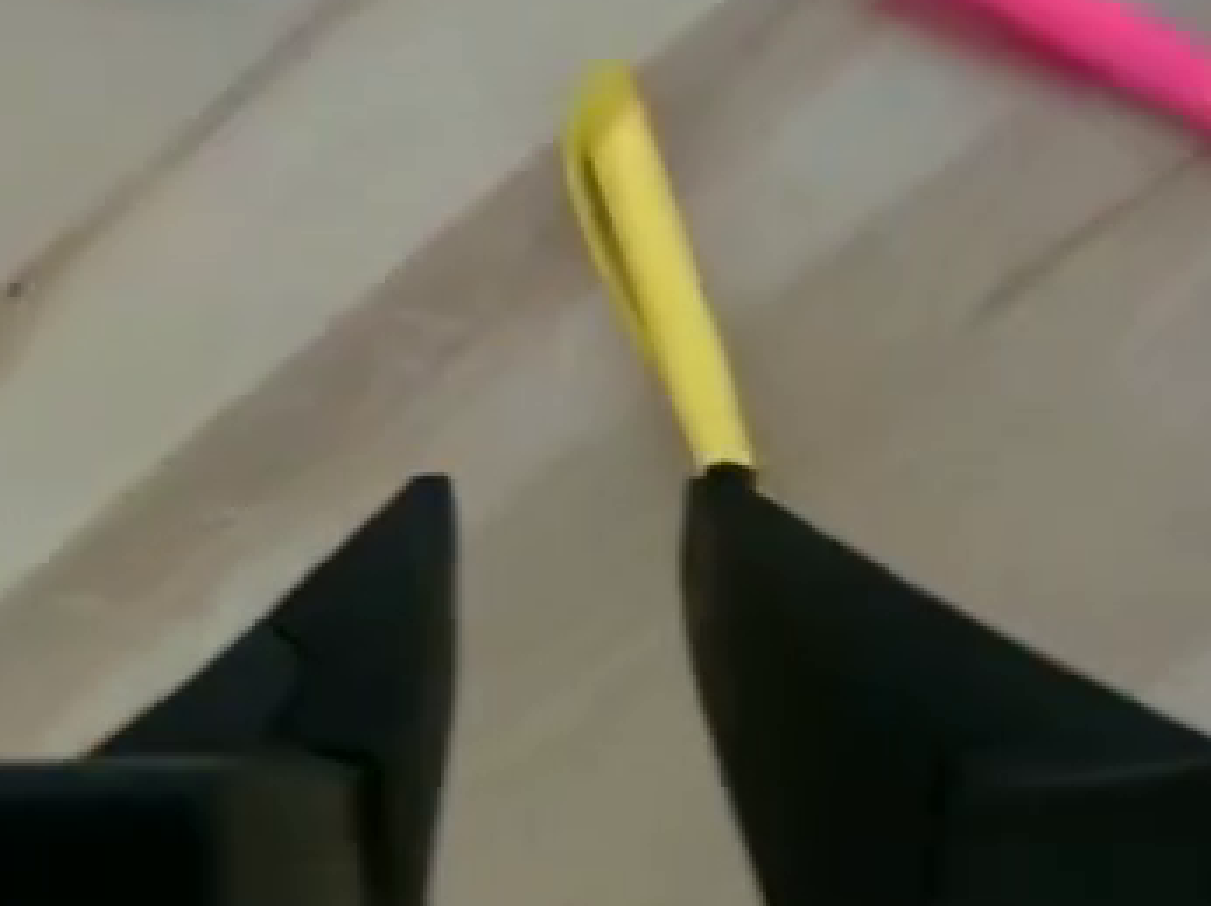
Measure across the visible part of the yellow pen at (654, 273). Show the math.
Real size ≈ 1.5 cm
Opposite edges: (609, 289), (695, 260)
Apparent size = sqrt((695 - 609)^2 + (289 - 260)^2) = 91 px
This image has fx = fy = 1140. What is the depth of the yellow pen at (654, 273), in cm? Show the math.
Depth = focal length * real size / apparent size = 1140 * 1.5 / 91 = 18.8 cm
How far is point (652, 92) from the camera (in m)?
0.197
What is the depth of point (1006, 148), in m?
0.185
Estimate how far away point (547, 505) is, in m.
0.204
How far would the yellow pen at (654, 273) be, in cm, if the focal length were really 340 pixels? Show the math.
Depth = focal length * real size / apparent size = 340 * 1.5 / 91 = 5.6 cm
